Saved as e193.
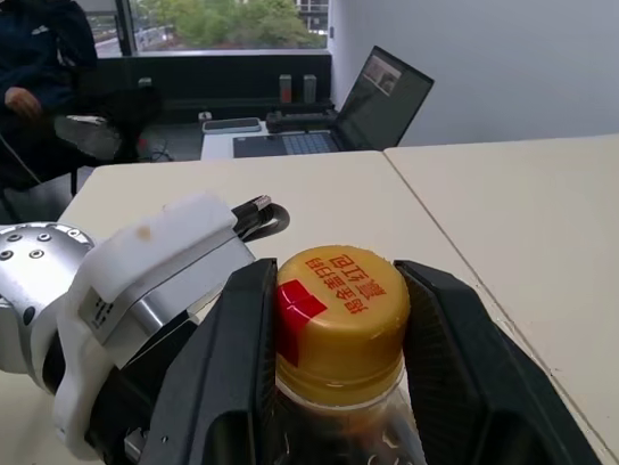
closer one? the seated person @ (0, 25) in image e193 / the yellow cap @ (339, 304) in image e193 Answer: yellow cap
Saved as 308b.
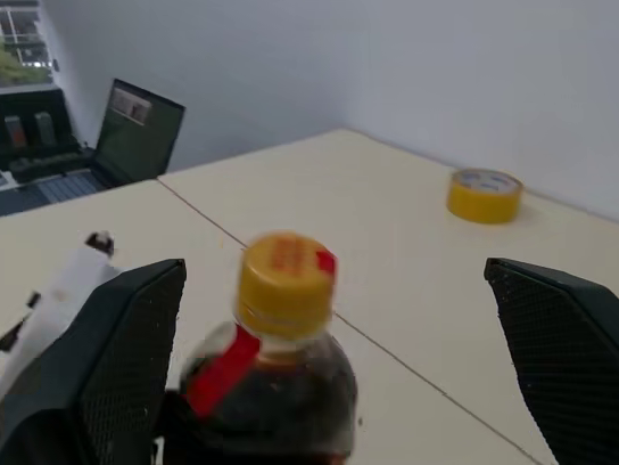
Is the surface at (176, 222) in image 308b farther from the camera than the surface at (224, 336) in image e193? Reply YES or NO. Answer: YES.
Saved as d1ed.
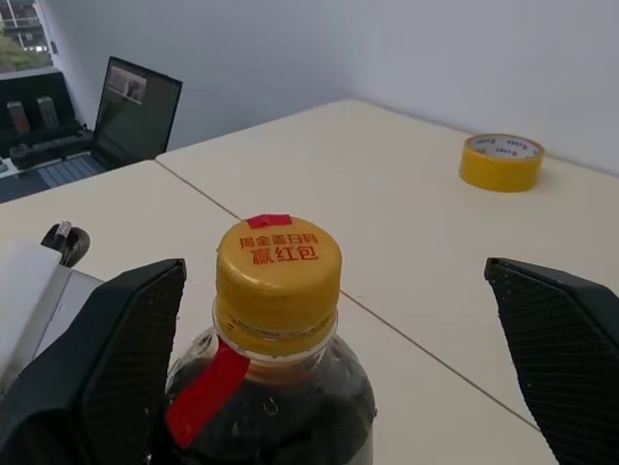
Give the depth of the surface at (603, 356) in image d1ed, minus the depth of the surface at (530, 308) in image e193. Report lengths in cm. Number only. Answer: -28.0
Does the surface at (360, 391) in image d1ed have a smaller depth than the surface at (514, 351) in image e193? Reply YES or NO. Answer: NO.
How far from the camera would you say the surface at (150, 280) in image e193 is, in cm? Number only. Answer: 10.9
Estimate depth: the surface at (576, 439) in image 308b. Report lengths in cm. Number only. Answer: 7.3
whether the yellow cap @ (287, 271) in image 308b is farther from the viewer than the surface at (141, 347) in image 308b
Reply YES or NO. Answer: YES.
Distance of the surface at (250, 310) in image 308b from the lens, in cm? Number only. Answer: 11.2
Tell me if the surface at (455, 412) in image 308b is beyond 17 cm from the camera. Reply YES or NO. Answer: YES.
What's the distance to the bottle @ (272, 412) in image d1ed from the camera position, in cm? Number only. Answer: 9.3
